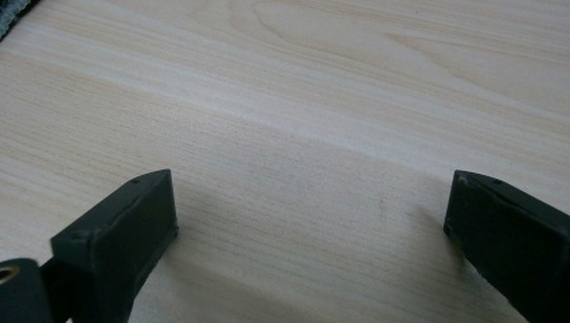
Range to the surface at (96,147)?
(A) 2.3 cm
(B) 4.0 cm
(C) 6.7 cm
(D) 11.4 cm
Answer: (D)
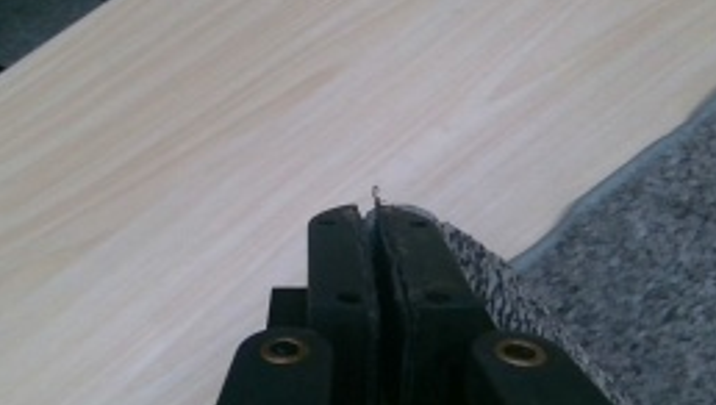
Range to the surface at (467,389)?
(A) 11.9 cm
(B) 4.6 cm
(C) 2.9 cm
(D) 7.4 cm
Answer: (D)
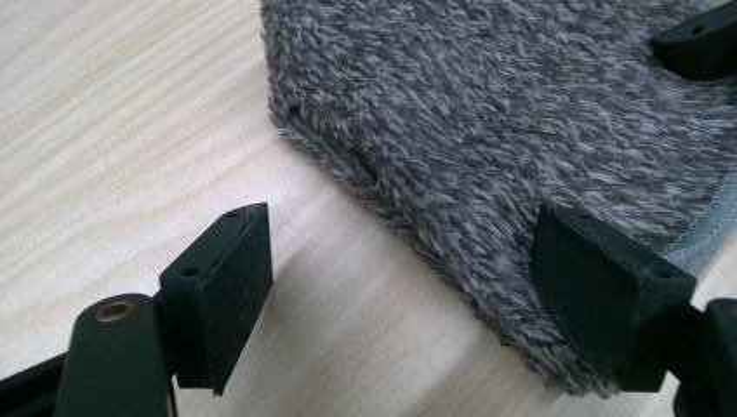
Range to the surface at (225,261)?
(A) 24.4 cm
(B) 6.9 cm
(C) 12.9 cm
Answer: (B)
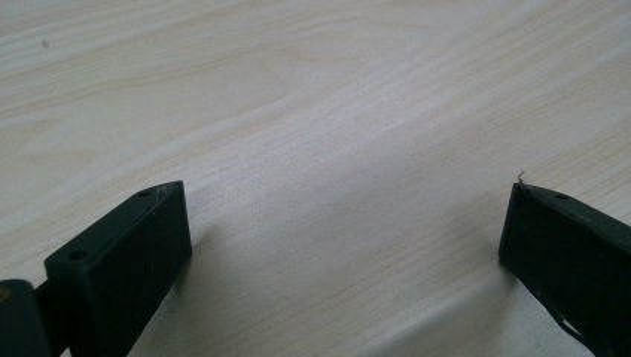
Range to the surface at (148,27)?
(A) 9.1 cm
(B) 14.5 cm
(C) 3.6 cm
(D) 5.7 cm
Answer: (B)
